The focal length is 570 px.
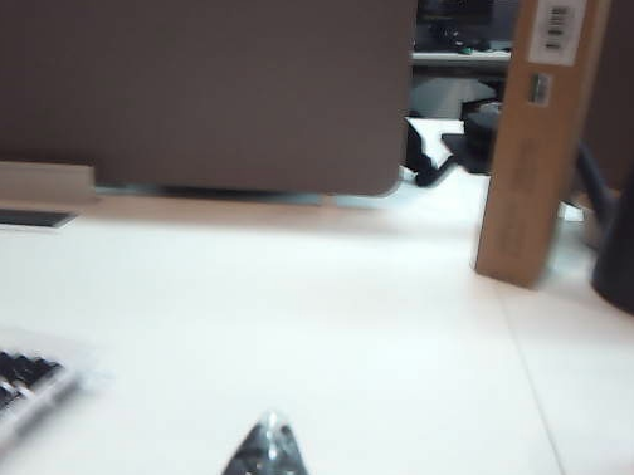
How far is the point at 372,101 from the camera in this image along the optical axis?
74.1 centimetres

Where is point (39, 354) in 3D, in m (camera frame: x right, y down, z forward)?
(-0.202, 0.086, 0.425)

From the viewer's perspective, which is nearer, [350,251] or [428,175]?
[350,251]

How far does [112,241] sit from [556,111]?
1.661ft

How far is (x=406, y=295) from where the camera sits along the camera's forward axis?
0.57 meters

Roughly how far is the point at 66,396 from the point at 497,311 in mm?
376

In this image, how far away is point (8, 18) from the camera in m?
0.74

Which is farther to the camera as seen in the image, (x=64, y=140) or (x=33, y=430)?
(x=64, y=140)

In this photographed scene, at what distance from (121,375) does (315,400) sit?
0.15 meters

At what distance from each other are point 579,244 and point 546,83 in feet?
0.90

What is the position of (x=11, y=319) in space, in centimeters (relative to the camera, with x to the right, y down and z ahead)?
(-26.9, 7.2, 51.3)

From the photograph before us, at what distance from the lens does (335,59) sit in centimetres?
72.4

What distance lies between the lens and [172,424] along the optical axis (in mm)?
390

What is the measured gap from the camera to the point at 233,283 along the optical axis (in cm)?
59.0

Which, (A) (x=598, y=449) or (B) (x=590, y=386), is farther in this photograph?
(B) (x=590, y=386)

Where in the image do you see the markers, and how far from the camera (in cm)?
(3, 380), 40.0 cm

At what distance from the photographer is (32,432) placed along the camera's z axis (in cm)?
38.0

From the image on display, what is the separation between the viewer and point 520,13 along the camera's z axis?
0.50 m
